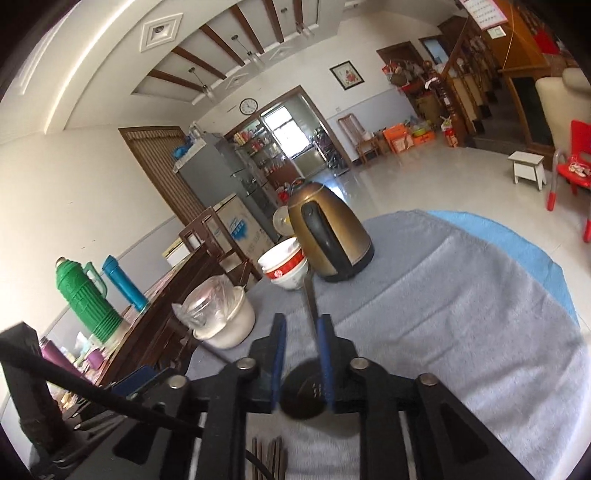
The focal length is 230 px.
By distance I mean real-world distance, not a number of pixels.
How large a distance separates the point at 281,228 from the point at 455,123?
2654 mm

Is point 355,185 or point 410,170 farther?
point 355,185

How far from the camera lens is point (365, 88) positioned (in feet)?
11.031

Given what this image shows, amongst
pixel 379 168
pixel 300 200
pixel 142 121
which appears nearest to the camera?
pixel 300 200

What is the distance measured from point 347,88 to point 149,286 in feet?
14.869

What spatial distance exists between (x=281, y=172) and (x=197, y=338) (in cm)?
425.6

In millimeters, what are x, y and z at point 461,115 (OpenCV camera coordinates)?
(2005, -1797, 1824)

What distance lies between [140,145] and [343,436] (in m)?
3.242

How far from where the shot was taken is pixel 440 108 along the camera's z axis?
287.2cm

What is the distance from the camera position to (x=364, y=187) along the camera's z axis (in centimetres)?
288.6

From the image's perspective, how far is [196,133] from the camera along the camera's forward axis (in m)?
2.407

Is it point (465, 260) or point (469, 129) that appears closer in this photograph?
point (465, 260)

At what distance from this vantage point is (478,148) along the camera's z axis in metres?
1.798

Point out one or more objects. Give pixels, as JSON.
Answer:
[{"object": "thin grey utensil shaft", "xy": [310, 295]}]

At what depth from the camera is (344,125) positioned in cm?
373.1

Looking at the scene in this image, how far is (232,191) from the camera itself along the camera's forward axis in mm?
2759

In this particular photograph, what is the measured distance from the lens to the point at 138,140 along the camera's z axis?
205.4 centimetres

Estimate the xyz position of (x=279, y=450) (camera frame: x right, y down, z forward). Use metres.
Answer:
(-0.028, 0.269, 0.237)
